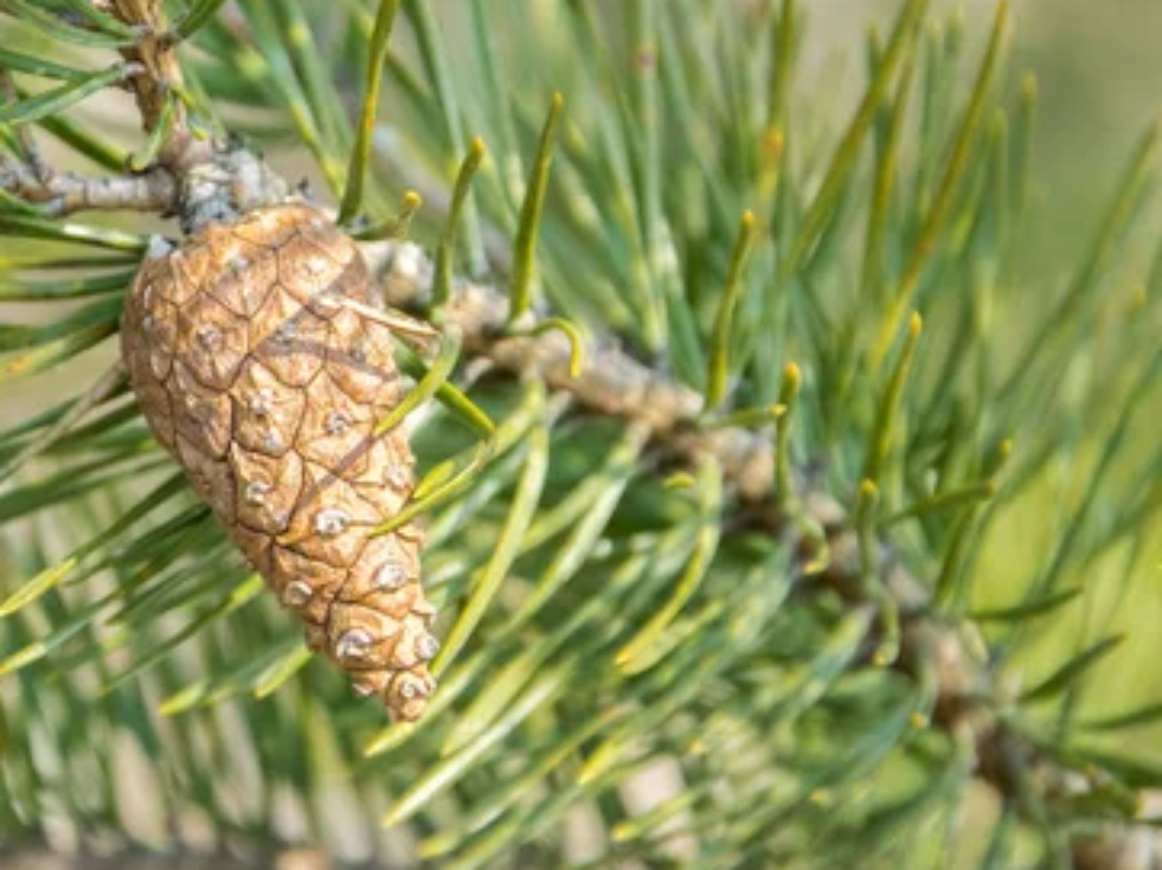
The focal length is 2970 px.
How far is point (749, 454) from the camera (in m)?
0.282
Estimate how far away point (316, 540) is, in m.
0.240
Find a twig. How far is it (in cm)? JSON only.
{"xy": [11, 868], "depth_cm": 32.6}
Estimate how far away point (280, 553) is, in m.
0.241
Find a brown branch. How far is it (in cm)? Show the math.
Location: (816, 544)
Opposite edges: (399, 242), (1157, 858)
Apparent size = √((1157 - 399)² + (858 - 242)²) = 977 px
True size ≈ 9.4 cm
Depth = focal length × true size / apparent size = 2970 × 9.4 / 977 = 28.6 cm
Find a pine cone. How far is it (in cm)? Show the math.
Location: (290, 428)
Opposite edges: (213, 229), (406, 717)
Apparent size = √((406 - 213)² + (717 - 229)²) = 525 px
True size ≈ 4.3 cm
Depth = focal length × true size / apparent size = 2970 × 4.3 / 525 = 24.3 cm
